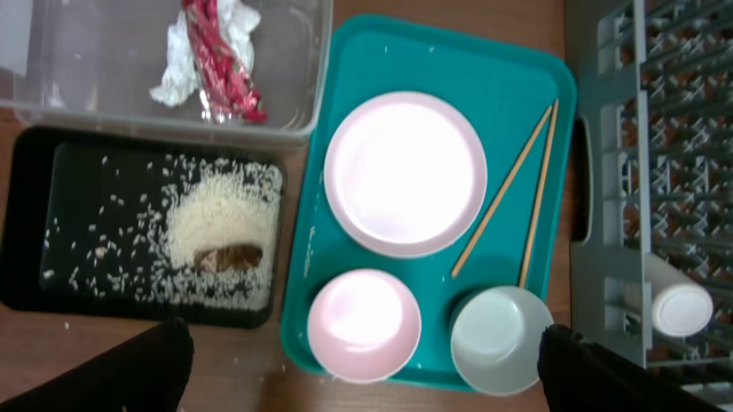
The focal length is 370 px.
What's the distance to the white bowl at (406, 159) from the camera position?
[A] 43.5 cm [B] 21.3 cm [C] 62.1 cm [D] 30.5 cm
[A] 43.5 cm
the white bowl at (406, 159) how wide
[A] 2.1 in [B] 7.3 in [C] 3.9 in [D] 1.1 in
[B] 7.3 in
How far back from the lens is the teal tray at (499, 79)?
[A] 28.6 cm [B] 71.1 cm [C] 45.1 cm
[C] 45.1 cm
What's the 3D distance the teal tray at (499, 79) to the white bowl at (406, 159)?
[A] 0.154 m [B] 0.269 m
[A] 0.154 m
